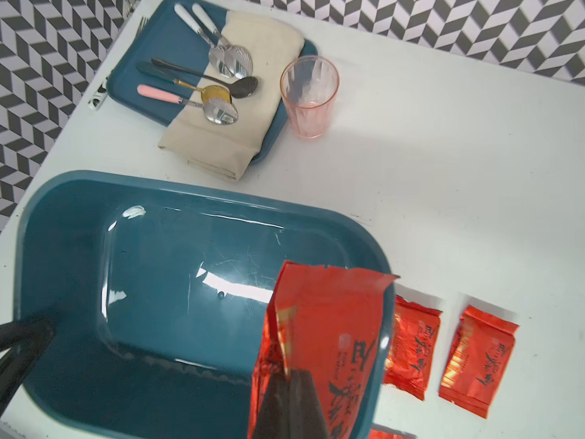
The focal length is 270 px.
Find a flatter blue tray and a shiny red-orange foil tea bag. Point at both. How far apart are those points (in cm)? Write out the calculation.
Flatter blue tray: pixel (166, 41), depth ~ 47.2 cm
Shiny red-orange foil tea bag: pixel (482, 345), depth ~ 30.7 cm
Offset across the image ~ 60.0 cm
Depth offset = 47.2 - 30.7 = 16.5 cm
Straight-line distance = sqrt(offset across the image**2 + depth offset**2) = sqrt(60.0**2 + 16.5**2) = 62.2 cm
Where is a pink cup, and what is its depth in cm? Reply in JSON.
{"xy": [311, 76], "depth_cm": 37.1}
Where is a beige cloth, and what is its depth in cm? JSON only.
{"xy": [220, 148], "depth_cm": 39.1}
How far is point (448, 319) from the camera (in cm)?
32.9
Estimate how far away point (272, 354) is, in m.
0.091
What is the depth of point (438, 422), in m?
0.305
